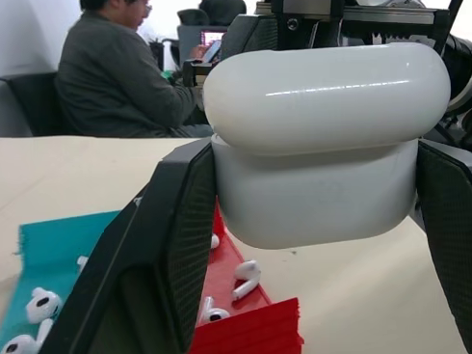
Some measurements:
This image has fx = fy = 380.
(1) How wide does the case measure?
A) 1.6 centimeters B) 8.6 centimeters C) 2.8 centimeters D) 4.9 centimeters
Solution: D) 4.9 centimeters
